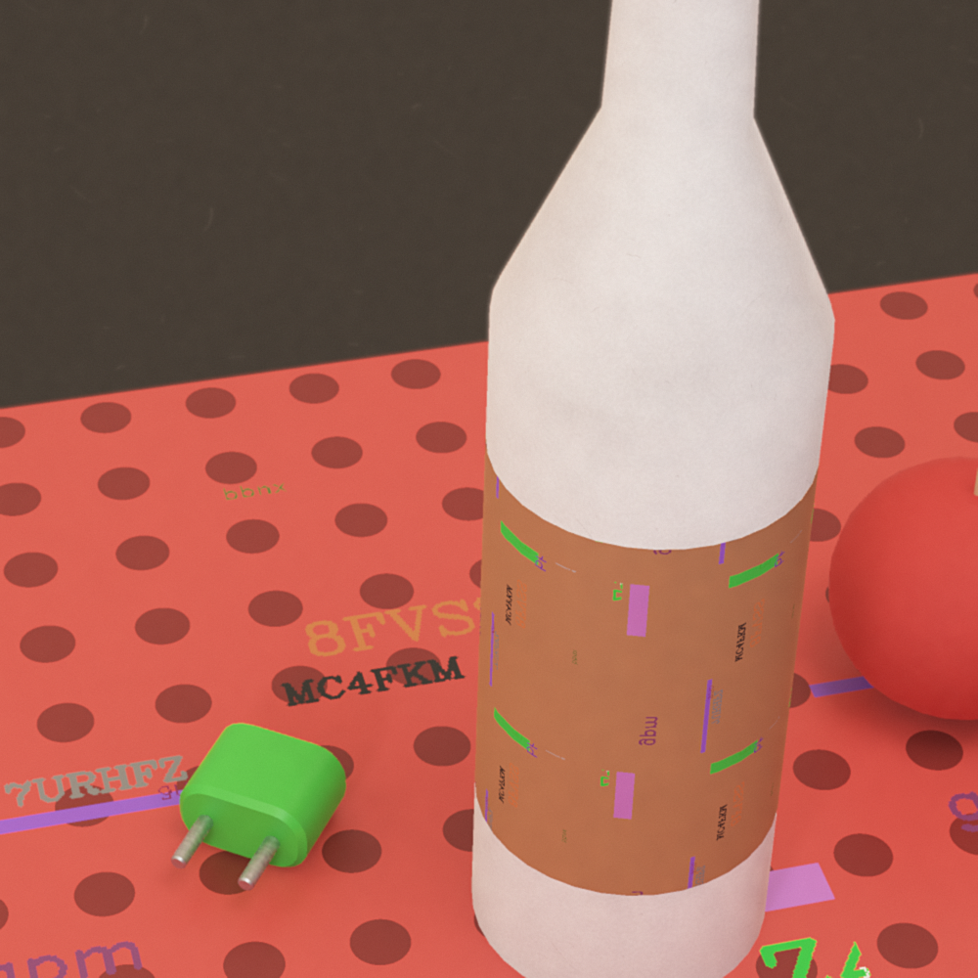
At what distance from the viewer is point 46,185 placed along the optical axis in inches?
104.83

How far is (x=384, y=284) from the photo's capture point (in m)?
2.563

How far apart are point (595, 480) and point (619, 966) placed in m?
0.153

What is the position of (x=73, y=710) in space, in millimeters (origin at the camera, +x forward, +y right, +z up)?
(846, -114, -61)

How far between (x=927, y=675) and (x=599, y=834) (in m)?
0.129

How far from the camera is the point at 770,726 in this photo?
73.0 centimetres

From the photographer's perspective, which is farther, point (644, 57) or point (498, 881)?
point (498, 881)

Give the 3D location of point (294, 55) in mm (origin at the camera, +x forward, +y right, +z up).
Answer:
(2836, -178, 399)

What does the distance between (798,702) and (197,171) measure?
189.1 cm

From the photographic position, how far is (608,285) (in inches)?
25.42

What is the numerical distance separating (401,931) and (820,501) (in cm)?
21.3

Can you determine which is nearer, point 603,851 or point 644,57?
point 644,57

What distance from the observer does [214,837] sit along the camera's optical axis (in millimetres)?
803

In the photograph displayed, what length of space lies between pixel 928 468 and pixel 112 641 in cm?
23.2

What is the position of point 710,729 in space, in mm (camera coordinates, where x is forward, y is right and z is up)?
(712, 51, -55)

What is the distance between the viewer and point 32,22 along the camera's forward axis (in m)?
2.868

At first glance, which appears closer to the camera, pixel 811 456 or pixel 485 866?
pixel 811 456

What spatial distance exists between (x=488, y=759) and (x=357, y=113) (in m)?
2.058

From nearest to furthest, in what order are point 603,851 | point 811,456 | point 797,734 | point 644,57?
point 644,57, point 811,456, point 603,851, point 797,734

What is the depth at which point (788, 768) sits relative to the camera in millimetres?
835

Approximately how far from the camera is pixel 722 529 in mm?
673

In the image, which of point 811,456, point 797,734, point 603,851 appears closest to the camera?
point 811,456

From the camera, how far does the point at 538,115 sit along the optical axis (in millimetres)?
2767
